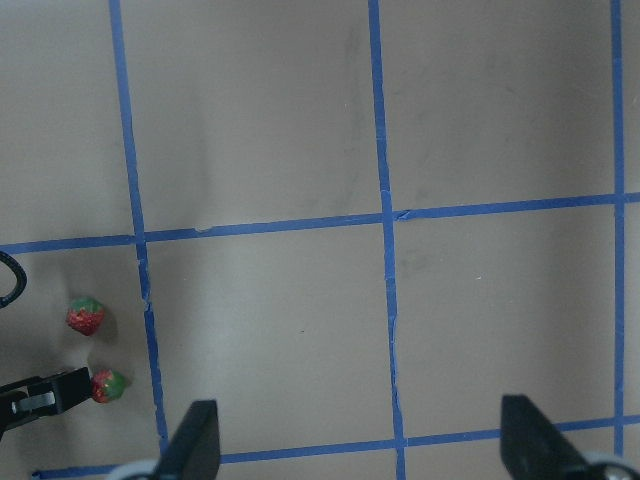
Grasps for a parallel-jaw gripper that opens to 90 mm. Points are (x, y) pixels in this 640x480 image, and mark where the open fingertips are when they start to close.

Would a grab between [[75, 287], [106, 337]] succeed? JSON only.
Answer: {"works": true}

